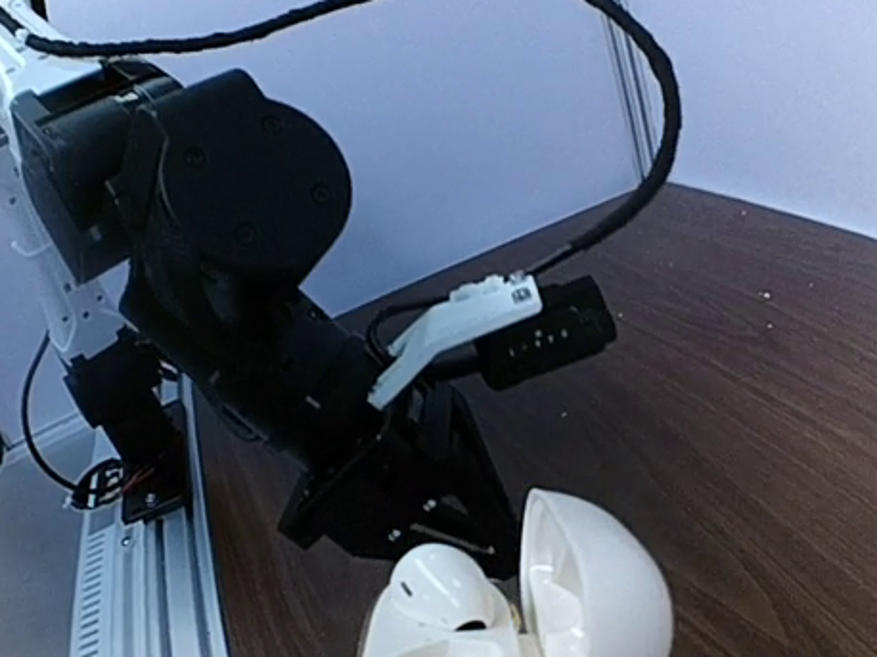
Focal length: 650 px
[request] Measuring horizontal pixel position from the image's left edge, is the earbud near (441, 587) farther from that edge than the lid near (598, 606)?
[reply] no
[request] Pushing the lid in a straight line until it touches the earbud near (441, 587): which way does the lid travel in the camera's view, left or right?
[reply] left
